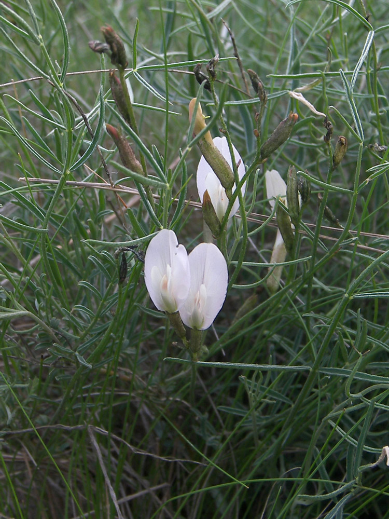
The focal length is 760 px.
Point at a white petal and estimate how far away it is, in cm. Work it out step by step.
Pixel: (205, 286)
Edges: (198, 328), (211, 243)
Span in pixels = √((211 − 198)² + (328 − 243)²) = 86 px
Physical span ≈ 2.0 cm
Distance from the camera = focal length × physical span / span in pixels = 760 × 2.0 / 86 = 17.7 cm
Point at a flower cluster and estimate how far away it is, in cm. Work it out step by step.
Pixel: (186, 280)
Edges: (153, 238), (215, 317)
Span in pixels = √((215 − 153)² + (317 − 238)²) = 100 px
Physical span ≈ 2.3 cm
Distance from the camera = focal length × physical span / span in pixels = 760 × 2.3 / 100 = 17.5 cm
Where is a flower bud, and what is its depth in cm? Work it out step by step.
Pixel: (212, 150)
Edges: (190, 101), (231, 194)
Span in pixels = √((231 − 190)² + (194 − 101)²) = 102 px
Physical span ≈ 2.4 cm
Distance from the camera = focal length × physical span / span in pixels = 760 × 2.4 / 102 = 17.9 cm
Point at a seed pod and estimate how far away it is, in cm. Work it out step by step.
Pixel: (292, 195)
Edges: (291, 165), (294, 224)
Span in pixels = √((294 − 291)² + (224 − 165)²) = 59 px
Physical span ≈ 1.5 cm
Distance from the camera = focal length × physical span / span in pixels = 760 × 1.5 / 59 = 19.3 cm
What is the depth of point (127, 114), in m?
0.166
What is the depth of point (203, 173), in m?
0.191
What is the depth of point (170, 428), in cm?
23.9
